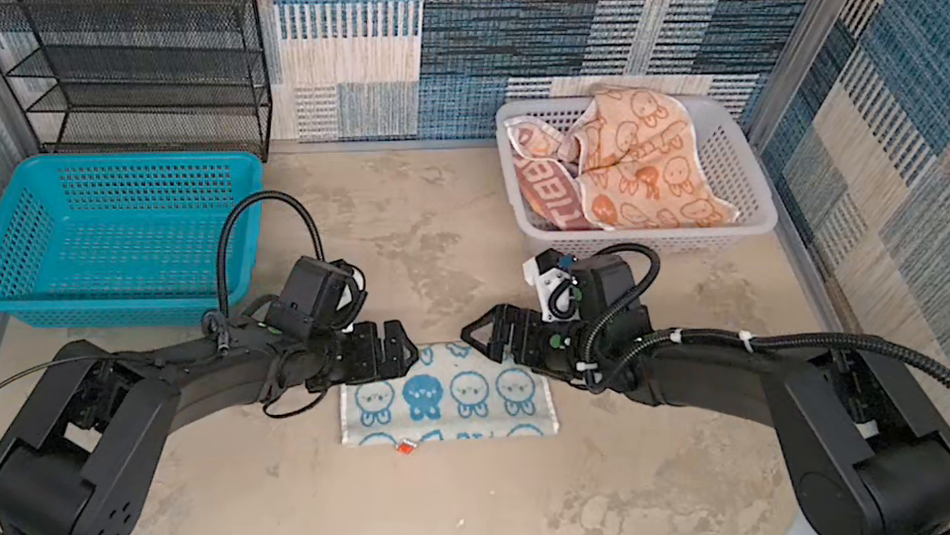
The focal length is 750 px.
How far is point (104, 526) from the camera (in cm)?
48.4
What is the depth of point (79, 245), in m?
1.115
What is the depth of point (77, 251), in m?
1.106
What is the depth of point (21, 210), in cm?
105.0
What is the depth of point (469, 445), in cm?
90.4
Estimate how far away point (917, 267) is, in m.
0.915
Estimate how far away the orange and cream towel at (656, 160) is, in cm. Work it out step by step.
Edge pixels: (656, 91), (656, 229)
Actual size ≈ 21.1 cm
Size in the image = 229 - 91 = 138 px
Depth = focal length * actual size / size in the image = 750 * 21.1 / 138 = 114.7 cm
